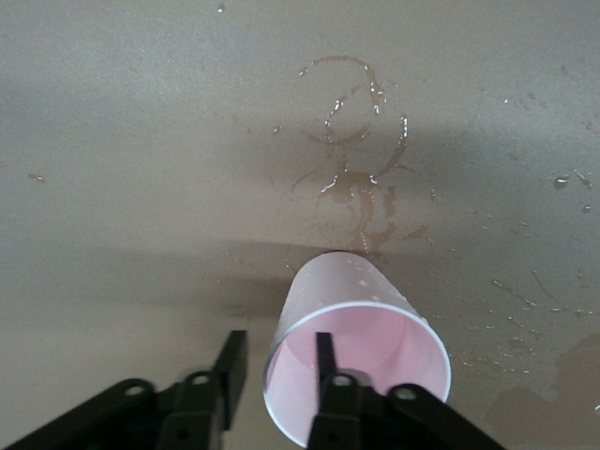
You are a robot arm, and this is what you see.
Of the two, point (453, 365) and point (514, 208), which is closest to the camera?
point (514, 208)
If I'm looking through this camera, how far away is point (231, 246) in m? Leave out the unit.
0.217
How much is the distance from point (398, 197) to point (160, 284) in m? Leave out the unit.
0.153
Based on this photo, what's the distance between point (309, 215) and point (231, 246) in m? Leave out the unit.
0.050
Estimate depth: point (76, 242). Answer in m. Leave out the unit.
0.215
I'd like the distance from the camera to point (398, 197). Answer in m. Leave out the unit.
0.209
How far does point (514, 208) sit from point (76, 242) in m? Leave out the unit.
0.260
